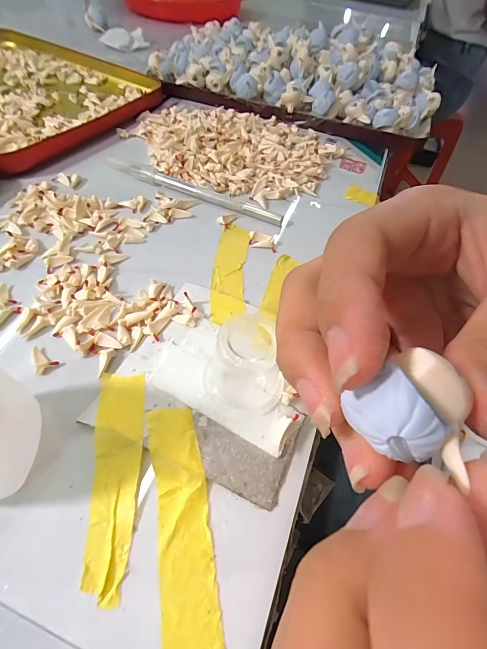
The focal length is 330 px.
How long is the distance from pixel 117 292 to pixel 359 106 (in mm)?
288

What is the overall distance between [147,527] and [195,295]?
115 mm

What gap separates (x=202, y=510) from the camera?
0.420 ft

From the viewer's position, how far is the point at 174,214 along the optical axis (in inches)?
9.12

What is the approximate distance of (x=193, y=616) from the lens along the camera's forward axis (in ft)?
0.362

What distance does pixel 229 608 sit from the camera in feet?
0.366

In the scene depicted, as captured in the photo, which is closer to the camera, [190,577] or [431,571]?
[431,571]

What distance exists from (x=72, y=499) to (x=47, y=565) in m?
0.021

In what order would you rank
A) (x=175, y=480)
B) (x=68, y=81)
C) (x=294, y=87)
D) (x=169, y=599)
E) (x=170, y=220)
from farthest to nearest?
(x=68, y=81)
(x=294, y=87)
(x=170, y=220)
(x=175, y=480)
(x=169, y=599)

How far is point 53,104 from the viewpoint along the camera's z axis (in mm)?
319

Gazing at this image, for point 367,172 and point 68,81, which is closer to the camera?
point 367,172

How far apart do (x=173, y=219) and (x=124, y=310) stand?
90 millimetres

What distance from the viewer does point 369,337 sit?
0.064 metres

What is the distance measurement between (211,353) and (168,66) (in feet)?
1.140

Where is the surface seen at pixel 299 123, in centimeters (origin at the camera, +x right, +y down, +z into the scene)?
(5.6, -20.0, 32.4)

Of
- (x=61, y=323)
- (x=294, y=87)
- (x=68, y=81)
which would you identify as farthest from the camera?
(x=68, y=81)

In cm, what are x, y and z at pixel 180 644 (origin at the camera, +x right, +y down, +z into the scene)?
(-2.1, 10.4, 10.6)

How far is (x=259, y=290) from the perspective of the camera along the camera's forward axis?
200mm

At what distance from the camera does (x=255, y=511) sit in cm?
12.9

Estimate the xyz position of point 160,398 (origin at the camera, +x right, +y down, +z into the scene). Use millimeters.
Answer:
(-38, 34, 149)

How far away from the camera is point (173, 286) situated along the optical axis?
0.195 m

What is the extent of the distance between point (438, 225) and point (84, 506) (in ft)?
0.519
